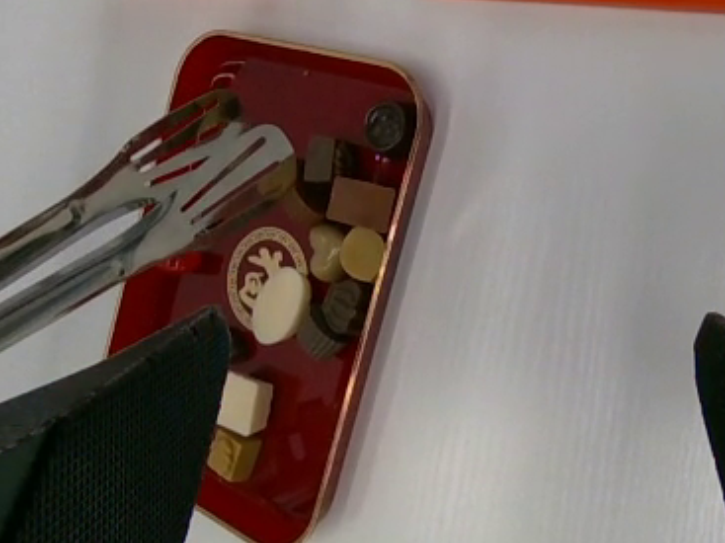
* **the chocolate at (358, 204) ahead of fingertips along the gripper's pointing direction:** 16 centimeters
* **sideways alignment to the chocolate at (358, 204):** 5 centimeters left
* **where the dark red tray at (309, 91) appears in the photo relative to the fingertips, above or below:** Above
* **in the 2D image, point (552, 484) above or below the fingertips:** Below
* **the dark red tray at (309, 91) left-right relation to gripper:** Left
